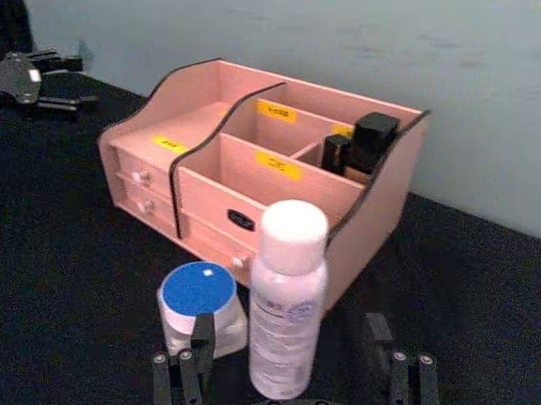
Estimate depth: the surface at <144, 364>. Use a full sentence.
From where the picture was taken, the surface at <144, 364> is about 0.27 m away.
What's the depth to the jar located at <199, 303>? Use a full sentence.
The distance from the camera to the jar located at <199, 303> is 0.26 m.
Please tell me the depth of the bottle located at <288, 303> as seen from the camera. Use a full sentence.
In camera coordinates, the bottle located at <288, 303> has a depth of 0.20 m.
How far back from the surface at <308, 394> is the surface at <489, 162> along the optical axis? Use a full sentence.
Compared with the surface at <308, 394>, the surface at <489, 162> is farther from the lens by 0.16 m.
